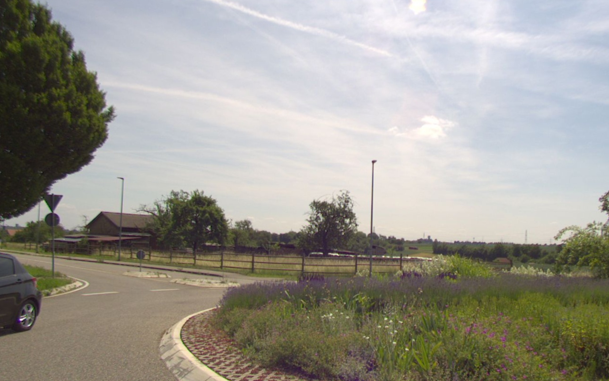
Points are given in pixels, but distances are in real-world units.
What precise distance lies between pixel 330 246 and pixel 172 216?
24.6 meters

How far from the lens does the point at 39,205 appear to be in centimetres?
1925

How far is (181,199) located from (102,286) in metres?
36.7

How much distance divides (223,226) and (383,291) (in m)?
51.0

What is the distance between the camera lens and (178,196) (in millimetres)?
65757

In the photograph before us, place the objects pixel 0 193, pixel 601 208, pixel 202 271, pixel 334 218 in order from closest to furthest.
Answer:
pixel 601 208
pixel 0 193
pixel 202 271
pixel 334 218

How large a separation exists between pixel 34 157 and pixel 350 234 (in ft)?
124

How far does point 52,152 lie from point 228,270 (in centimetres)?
2039

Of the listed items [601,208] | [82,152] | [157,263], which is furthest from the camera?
[157,263]

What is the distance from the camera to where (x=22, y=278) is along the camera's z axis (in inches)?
351

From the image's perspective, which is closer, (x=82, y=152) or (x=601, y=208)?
(x=601, y=208)

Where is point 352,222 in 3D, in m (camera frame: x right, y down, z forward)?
(5.24, 3.41, 50.63)

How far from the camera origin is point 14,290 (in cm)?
847

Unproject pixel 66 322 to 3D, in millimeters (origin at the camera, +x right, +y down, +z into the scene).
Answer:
(-4910, 2672, 9935)

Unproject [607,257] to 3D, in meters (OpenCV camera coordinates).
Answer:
(6.78, 1.45, 10.08)

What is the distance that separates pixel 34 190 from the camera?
17.5 m

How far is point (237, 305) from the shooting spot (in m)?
14.8

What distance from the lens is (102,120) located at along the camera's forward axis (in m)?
19.4

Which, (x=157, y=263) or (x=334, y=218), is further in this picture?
(x=334, y=218)

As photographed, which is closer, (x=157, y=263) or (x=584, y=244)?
(x=584, y=244)

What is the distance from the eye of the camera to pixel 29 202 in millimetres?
17898

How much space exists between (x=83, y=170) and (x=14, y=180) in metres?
3.37

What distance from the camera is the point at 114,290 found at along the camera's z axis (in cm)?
1953
